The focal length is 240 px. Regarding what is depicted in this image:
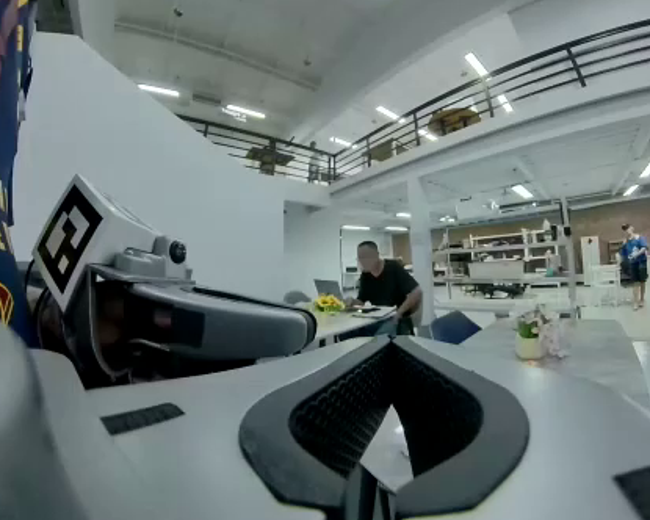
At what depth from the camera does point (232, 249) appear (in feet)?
8.616

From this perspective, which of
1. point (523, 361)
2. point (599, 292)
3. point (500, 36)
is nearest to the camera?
point (523, 361)

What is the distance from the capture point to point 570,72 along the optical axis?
49.35 inches

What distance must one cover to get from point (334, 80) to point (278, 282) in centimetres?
461.5

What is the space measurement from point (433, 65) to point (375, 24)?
1432 mm

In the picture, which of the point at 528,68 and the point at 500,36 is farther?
the point at 500,36

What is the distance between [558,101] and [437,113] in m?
1.836

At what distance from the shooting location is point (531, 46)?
159.1cm

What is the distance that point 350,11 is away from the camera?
116.52 inches

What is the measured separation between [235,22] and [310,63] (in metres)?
1.817

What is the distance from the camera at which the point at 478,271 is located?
259.2 cm

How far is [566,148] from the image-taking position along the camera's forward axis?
1.941 metres

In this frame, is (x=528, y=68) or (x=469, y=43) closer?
(x=528, y=68)

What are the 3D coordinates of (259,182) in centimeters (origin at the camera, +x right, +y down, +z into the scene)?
(-87.2, -96.4, 300.8)

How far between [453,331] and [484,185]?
4.074 metres

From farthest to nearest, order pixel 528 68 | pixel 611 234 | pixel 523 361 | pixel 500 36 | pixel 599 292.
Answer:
pixel 611 234 → pixel 599 292 → pixel 500 36 → pixel 528 68 → pixel 523 361

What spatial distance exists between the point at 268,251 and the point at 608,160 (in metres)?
5.462

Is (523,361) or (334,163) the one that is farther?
(334,163)

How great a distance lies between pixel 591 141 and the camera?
5.244 ft

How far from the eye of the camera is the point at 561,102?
134.0 centimetres

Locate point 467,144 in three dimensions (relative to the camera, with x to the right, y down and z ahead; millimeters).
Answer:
(1808, -1495, 2462)

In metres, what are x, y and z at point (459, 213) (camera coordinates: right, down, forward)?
(1.721, -0.572, 2.678)

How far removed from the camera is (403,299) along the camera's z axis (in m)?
1.978
